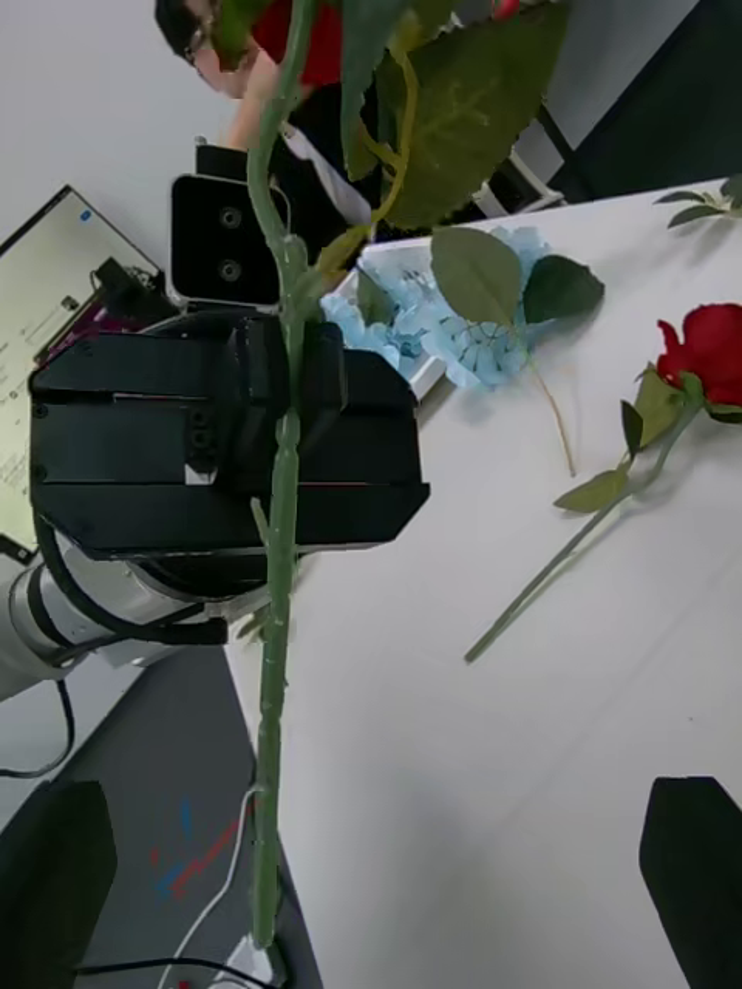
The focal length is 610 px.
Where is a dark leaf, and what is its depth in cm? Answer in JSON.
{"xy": [555, 286], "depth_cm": 62.7}
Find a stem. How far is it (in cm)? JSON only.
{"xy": [691, 410], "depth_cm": 42.8}
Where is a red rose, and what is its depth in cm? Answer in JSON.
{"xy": [711, 345], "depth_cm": 38.1}
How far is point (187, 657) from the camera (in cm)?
254.6
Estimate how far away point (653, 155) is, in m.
2.272
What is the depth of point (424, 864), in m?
0.391
